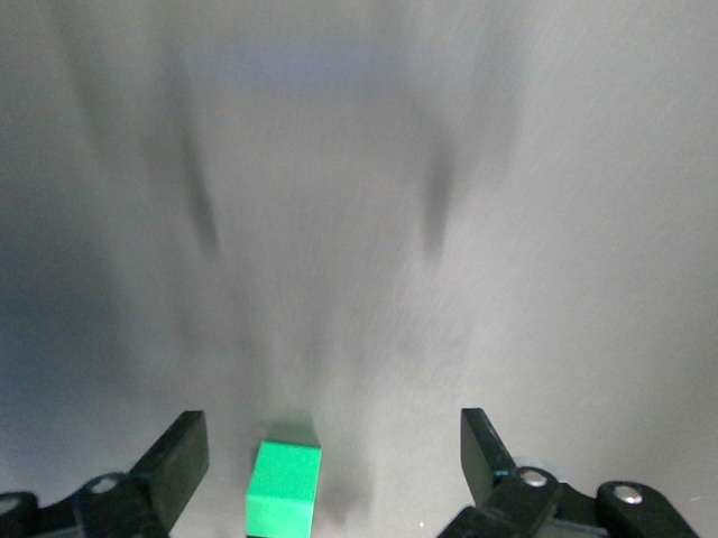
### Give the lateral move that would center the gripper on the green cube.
Left: 3.2 cm.

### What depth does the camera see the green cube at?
23.9 cm.

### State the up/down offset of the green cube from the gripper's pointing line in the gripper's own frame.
Down: 5.6 cm.

